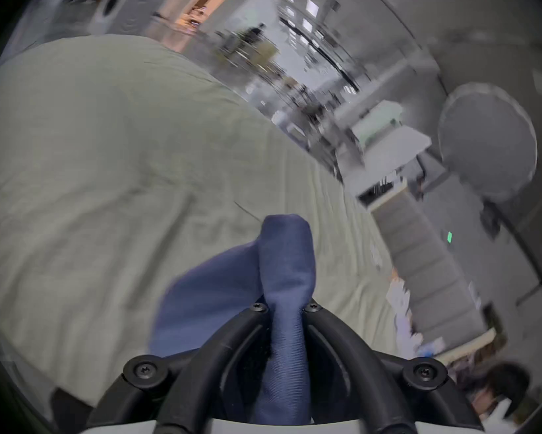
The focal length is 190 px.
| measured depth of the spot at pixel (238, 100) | 80.1 centimetres |
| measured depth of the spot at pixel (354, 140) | 340.1 centimetres |
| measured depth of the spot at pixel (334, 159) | 427.3 centimetres |
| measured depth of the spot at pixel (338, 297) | 43.0 centimetres |
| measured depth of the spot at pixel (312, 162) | 99.6 centimetres |
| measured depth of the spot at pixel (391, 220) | 108.1 centimetres |
